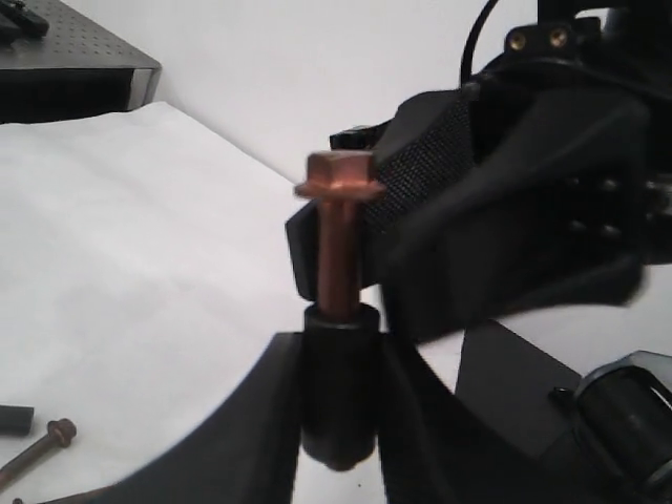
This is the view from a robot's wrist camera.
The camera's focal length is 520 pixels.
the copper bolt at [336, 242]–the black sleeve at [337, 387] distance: 3 centimetres
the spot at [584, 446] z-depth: 42 centimetres
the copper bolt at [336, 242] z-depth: 10 centimetres
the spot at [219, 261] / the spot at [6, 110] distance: 32 centimetres
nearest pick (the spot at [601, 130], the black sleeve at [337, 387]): the black sleeve at [337, 387]
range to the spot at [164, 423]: 38 centimetres
